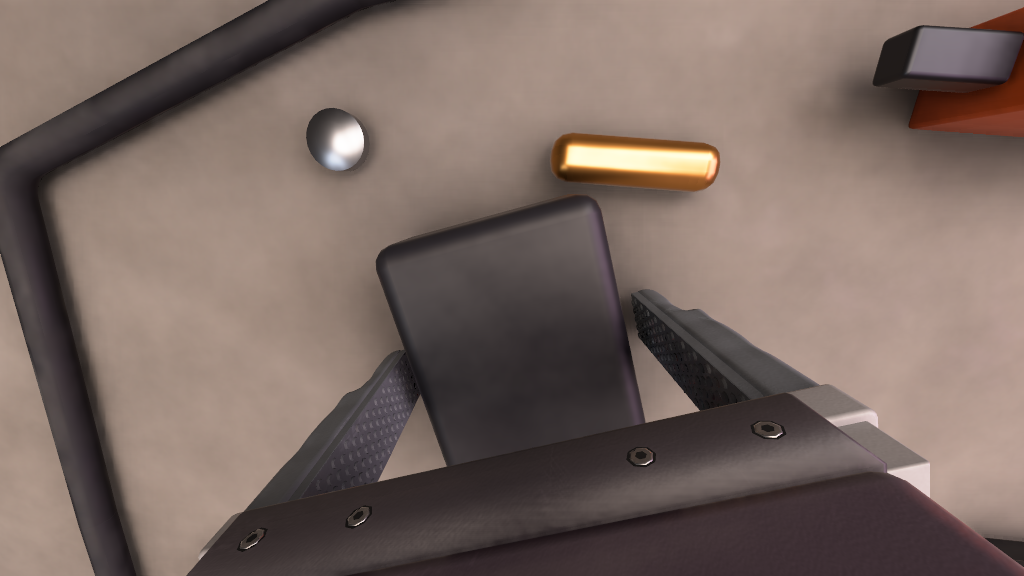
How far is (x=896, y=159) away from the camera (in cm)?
16.3

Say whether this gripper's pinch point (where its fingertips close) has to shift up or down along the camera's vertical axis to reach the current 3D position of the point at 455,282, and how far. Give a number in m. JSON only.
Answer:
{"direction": "up", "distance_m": 0.029}

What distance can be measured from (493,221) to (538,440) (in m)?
0.091

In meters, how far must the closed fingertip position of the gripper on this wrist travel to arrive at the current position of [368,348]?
0.083

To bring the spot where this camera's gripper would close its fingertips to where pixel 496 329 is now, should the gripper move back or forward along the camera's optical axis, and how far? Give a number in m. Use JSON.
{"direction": "back", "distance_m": 0.039}

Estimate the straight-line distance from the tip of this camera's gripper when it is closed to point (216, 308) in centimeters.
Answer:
16.3

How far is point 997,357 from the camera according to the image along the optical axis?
7.19 inches

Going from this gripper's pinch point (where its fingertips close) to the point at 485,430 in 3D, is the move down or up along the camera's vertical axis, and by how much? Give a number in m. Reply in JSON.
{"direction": "down", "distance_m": 0.032}

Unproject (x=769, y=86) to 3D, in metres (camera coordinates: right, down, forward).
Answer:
(0.110, -0.086, 0.159)

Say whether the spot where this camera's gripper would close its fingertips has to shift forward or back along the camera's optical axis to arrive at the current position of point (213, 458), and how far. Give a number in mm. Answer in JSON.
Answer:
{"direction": "forward", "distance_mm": 38}

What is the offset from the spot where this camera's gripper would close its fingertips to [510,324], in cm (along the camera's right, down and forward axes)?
(-0.6, -1.3, -4.0)

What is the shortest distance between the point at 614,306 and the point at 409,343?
8.1 cm

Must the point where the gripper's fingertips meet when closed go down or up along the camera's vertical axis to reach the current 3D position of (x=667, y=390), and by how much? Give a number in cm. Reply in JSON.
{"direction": "down", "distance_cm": 2.6}

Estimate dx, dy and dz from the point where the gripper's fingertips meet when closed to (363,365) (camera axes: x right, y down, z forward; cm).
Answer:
(-8.5, 1.4, 1.8)

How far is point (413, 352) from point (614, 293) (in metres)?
0.082

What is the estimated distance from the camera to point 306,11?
0.147 metres

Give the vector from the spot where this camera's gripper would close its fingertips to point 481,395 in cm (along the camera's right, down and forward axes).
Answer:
(-1.8, 1.6, -3.2)

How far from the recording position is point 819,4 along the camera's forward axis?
151mm

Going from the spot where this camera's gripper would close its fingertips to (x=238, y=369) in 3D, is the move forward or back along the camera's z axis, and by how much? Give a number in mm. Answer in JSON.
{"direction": "forward", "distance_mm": 22}

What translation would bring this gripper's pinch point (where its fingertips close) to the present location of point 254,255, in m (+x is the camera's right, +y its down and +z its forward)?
(-0.135, -0.044, 0.005)
